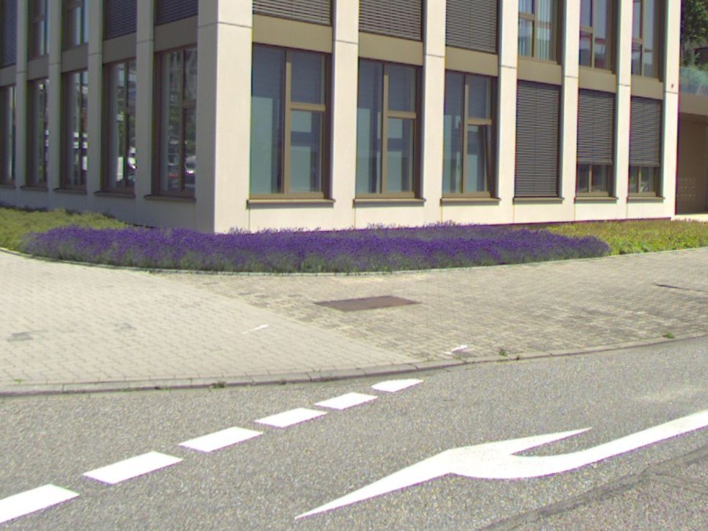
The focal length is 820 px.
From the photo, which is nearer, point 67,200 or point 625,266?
point 625,266

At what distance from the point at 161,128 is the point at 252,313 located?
9.39m

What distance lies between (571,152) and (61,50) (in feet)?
45.9

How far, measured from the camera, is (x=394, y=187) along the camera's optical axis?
62.3 ft

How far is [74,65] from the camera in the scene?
20494mm

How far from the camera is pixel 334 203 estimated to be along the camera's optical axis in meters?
17.1

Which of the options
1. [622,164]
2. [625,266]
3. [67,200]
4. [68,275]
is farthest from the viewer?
[622,164]

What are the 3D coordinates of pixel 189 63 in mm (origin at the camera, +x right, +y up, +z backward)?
(-3452, 4077, -16908)

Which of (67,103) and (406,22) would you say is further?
(67,103)

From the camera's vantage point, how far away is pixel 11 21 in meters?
24.2

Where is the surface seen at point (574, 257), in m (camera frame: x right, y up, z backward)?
(4.23, 0.15, -15.74)

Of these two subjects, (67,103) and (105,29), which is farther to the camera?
(67,103)

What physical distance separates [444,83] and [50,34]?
10.7 metres

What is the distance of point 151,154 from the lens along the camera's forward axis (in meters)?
17.4

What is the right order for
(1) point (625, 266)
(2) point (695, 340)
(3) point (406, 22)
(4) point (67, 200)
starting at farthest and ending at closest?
(4) point (67, 200) → (3) point (406, 22) → (1) point (625, 266) → (2) point (695, 340)

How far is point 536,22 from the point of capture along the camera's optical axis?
21.4 meters

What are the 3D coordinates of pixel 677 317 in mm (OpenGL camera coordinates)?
(4019, -618, -10311)

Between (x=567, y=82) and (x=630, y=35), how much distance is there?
3.40m

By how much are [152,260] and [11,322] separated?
12.4ft

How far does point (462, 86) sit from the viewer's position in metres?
20.0

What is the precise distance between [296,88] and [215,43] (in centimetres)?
235

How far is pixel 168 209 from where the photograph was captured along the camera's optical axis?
16.7m

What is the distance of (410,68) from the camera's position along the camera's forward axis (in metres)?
19.2
